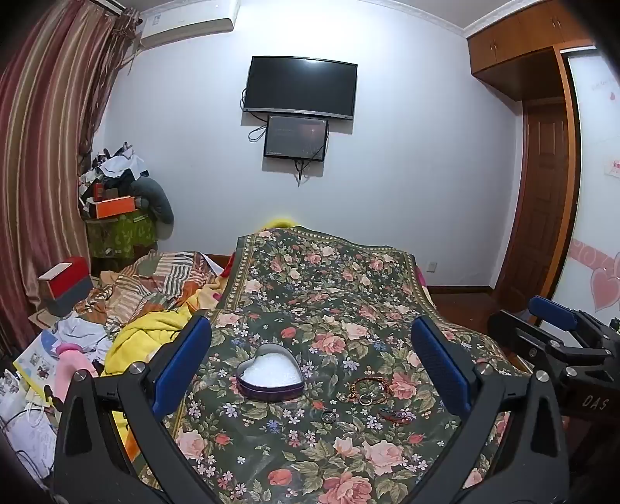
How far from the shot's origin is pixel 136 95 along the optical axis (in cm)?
120.5

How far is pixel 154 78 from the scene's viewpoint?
3.880 ft

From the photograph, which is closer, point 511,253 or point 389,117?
point 389,117

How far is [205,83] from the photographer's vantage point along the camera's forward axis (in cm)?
126.2

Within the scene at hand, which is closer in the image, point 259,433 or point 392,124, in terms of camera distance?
point 259,433

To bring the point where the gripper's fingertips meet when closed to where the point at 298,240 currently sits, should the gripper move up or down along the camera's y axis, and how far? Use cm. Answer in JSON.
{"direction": "up", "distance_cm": 7.2}

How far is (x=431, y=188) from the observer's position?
62.73 inches

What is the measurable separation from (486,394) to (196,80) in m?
1.95

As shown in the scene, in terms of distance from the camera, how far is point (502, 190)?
1.61 m

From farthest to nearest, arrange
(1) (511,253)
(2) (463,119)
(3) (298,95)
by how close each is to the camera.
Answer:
(1) (511,253)
(2) (463,119)
(3) (298,95)

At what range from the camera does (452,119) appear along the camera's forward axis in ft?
4.66

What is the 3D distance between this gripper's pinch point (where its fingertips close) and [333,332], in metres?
0.33

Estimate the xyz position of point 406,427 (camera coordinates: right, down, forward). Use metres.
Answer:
(0.137, 0.257, 0.252)

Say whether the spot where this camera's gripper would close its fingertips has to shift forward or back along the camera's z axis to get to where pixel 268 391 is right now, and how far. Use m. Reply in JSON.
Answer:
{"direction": "forward", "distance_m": 0.148}

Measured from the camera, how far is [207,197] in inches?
60.61

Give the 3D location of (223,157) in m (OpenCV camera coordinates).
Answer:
(-0.596, -0.628, 1.456)

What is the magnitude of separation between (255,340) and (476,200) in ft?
6.64

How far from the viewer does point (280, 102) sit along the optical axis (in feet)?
4.28

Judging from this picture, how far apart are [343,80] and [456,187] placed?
1173 millimetres

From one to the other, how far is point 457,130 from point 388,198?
2.765 feet

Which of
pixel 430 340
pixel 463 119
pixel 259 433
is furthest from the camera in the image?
pixel 463 119

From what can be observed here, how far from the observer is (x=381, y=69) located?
1.29m

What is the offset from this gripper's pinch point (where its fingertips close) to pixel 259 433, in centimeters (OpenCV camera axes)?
(-6.3, 19.3, 9.5)

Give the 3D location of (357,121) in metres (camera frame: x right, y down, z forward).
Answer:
(0.315, -0.865, 1.425)

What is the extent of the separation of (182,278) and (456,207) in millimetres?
1941

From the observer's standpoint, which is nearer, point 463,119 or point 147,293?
point 147,293

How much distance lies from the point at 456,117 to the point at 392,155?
70.4 centimetres
